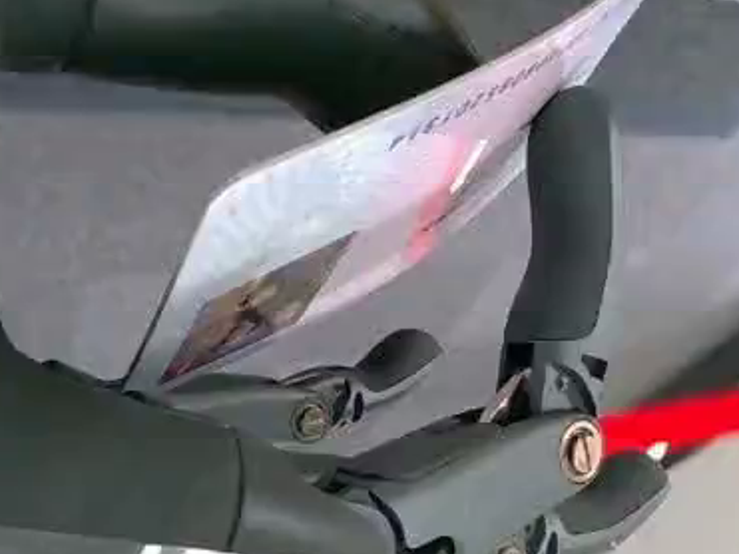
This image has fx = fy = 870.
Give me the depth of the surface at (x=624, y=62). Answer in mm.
Approx. 1620 millimeters
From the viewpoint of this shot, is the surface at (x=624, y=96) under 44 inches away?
No
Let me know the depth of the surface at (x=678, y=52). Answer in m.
Approx. 1.63 meters
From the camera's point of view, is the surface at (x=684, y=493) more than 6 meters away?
No
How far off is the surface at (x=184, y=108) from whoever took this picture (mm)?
Approx. 1480 millimeters
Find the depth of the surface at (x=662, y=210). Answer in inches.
Approx. 87 inches
